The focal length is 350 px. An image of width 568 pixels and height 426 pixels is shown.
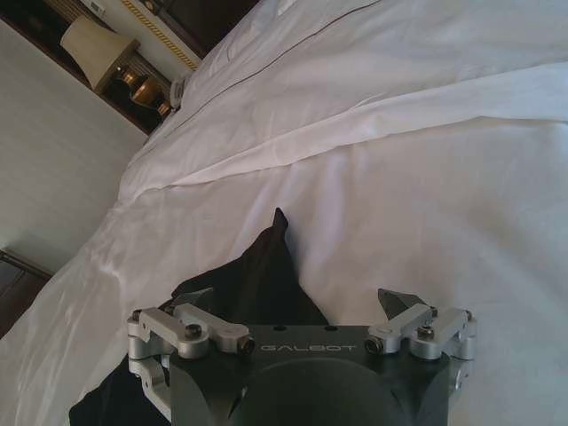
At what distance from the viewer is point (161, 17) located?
6.016ft

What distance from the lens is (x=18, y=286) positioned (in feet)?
8.14

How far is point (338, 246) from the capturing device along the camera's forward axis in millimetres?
284

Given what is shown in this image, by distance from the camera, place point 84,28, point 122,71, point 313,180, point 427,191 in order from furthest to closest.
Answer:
point 122,71, point 84,28, point 313,180, point 427,191

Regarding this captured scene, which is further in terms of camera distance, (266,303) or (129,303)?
(129,303)

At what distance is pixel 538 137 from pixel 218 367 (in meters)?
0.23

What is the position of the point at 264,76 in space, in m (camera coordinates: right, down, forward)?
(-0.026, -0.221, 0.551)

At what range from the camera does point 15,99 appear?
2.89m

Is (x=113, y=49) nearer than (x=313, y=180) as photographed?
No

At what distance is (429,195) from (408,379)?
0.548 feet

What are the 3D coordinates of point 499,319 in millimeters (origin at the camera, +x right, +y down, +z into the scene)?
(112, 53, 176)

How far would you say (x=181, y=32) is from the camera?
1.88 metres

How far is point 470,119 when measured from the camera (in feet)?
0.82

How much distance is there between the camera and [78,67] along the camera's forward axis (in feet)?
9.96

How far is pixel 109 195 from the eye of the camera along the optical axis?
3.27 metres

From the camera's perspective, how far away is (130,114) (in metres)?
3.31

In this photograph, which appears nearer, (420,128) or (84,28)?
(420,128)

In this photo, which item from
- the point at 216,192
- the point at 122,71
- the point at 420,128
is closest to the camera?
the point at 420,128

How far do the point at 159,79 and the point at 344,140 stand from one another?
7.921 feet

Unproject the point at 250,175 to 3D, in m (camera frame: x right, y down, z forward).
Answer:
(-0.042, -0.056, 0.484)

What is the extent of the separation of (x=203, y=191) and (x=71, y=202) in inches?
119.48

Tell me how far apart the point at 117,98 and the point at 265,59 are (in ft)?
10.37

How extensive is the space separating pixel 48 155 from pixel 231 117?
3.13 metres
